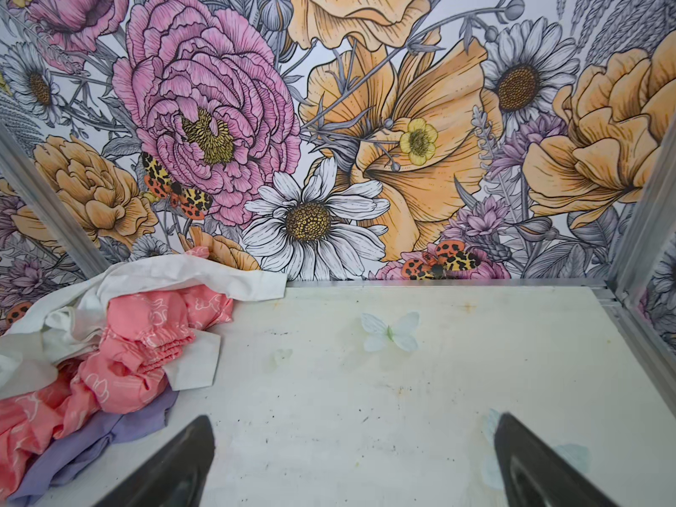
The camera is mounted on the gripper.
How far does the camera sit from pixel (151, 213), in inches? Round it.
27 in from the camera.
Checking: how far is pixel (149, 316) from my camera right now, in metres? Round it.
The camera is 0.45 m from pixel (149, 316).
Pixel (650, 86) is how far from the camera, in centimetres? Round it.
Depth: 35 cm.
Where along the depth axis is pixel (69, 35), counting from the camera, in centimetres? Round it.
Approximately 51 cm.
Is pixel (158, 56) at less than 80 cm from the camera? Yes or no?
yes
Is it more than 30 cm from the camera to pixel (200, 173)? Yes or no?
yes
